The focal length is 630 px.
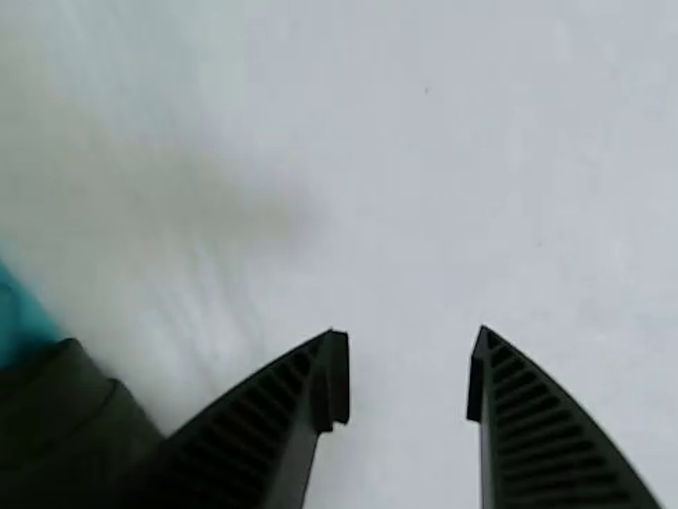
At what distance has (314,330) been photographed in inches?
6.92

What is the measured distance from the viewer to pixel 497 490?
0.09m

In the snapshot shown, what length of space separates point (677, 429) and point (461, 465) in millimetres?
63

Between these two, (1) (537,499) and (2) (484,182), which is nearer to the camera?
(1) (537,499)

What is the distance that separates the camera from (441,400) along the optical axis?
0.593 feet

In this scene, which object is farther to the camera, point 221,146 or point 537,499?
point 221,146

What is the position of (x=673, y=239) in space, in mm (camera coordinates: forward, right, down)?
(161, 86, -4)

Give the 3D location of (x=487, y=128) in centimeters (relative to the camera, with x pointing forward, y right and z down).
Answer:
(15.4, 3.7, -3.1)

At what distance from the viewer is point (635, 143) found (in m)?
0.15

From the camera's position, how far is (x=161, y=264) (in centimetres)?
17.2

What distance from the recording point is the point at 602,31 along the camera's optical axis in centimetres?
14.5

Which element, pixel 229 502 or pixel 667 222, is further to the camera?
pixel 667 222

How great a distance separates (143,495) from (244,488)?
13mm

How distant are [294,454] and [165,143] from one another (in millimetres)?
91

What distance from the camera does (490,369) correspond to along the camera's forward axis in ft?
0.37

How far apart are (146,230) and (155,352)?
0.119ft

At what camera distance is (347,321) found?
17.4 cm

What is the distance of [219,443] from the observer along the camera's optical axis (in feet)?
0.32

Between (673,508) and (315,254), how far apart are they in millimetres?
134

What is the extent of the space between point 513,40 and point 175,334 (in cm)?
11.7

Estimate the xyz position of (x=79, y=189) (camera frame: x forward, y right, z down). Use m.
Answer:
(0.166, -0.067, -0.017)
